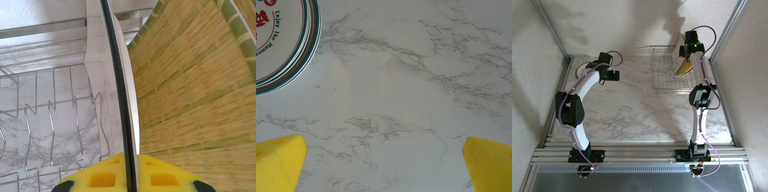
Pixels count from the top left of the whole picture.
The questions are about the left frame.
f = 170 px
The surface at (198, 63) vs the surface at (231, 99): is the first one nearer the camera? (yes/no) No.
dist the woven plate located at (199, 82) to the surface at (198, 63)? About 1.6 cm.
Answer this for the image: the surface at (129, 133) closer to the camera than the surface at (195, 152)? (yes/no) Yes.
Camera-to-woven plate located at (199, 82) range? About 14.0 cm.
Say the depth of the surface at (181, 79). About 15.8 cm.
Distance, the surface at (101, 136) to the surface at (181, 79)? About 18.1 cm.
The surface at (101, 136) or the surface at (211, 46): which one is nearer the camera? The surface at (211, 46).
